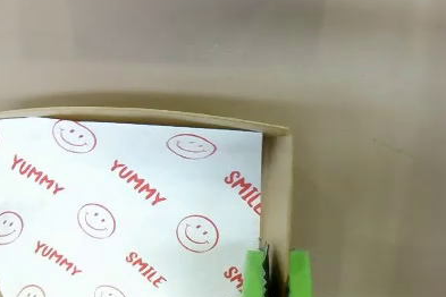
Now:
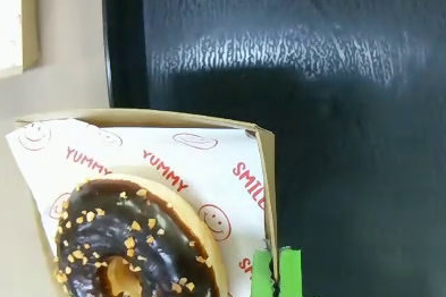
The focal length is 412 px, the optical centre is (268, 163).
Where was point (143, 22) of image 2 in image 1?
out of view
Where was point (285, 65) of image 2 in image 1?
out of view
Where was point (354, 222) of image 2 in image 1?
out of view
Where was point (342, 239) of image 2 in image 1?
out of view
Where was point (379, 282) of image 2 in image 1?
out of view
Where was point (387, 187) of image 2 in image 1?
out of view
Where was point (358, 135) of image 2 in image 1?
out of view
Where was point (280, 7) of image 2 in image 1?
out of view
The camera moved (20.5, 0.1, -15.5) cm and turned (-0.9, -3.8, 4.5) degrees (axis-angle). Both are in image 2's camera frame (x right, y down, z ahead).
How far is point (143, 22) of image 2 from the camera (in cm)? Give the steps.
Same point in image 1: out of view, so can't triangulate
Estimated depth ≈ 26.3 cm
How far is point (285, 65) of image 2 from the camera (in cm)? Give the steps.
Same point in image 1: out of view, so can't triangulate
Estimated depth ≈ 26.1 cm
